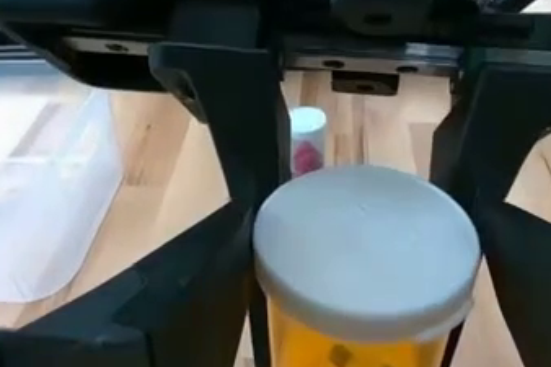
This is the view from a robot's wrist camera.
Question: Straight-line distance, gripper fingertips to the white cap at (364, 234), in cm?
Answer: 0.6

